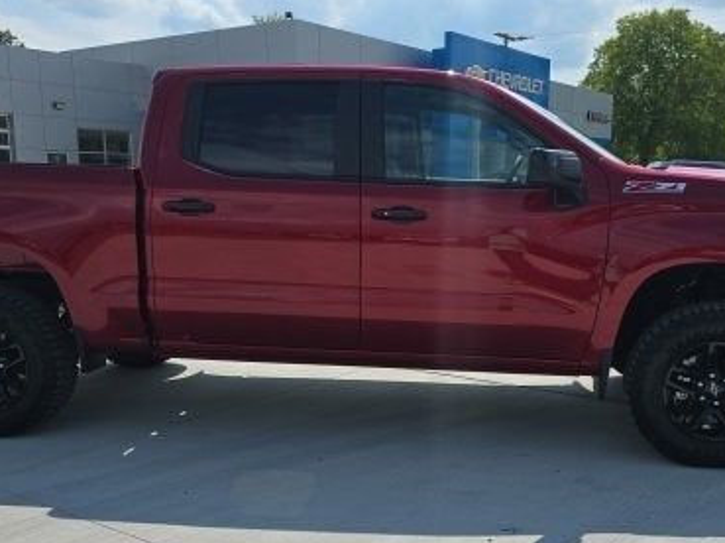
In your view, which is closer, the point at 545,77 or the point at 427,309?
the point at 427,309

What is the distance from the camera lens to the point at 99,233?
16.0ft

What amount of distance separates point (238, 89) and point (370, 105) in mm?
740

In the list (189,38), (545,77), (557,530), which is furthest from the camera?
(545,77)

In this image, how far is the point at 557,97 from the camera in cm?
4603

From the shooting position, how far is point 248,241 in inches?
187

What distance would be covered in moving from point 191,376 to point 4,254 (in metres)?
1.83

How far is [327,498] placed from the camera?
4.10 metres

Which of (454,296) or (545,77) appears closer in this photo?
(454,296)

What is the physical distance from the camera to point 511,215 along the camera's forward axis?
451 cm

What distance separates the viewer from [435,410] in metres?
5.66

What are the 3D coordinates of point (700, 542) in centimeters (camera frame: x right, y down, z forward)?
(139, 111, 358)

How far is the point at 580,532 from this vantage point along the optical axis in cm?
369

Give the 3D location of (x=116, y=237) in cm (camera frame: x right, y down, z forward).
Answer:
(-131, -18, 488)

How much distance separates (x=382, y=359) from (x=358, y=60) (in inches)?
1070

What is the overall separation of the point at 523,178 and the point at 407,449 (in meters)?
1.58

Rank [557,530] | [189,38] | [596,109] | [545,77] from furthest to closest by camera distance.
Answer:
[596,109] > [545,77] > [189,38] > [557,530]

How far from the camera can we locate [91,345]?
199 inches

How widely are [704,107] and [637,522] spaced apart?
69.3 meters

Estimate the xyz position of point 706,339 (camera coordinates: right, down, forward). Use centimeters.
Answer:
(171, 34, 439)

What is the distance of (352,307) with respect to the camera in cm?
473

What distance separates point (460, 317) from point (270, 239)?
1.07 m

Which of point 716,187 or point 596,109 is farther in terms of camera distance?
point 596,109
